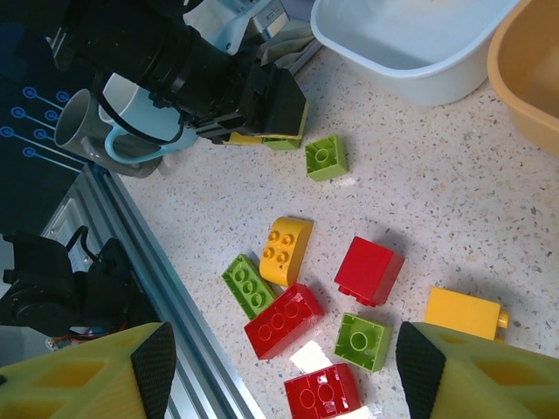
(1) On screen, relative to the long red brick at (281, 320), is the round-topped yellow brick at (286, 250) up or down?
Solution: Up.
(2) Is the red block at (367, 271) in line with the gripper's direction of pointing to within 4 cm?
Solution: No.
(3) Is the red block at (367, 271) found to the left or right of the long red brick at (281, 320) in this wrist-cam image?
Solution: Right.
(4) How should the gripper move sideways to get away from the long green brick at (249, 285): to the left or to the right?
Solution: Right.
